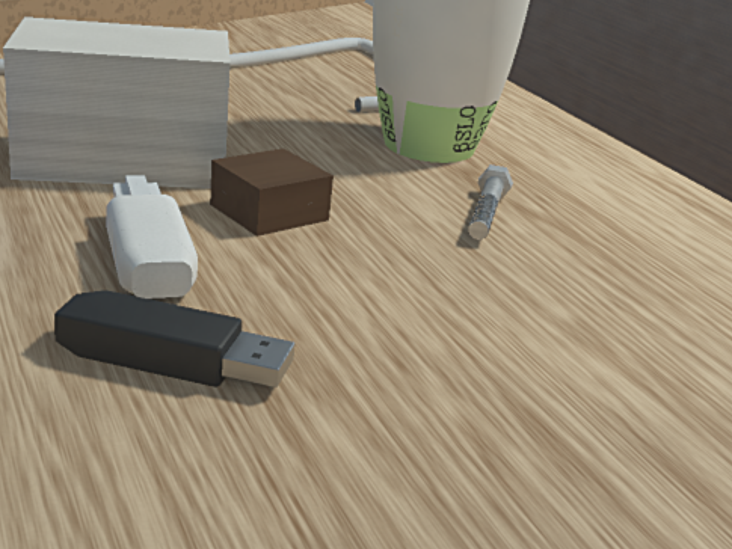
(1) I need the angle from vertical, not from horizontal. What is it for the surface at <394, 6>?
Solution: 4°.
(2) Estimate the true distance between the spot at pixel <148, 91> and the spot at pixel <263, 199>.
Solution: 4.9 centimeters.
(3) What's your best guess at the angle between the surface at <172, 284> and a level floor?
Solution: 90°.
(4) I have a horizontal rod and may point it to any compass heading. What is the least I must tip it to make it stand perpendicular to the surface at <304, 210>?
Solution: 0°.
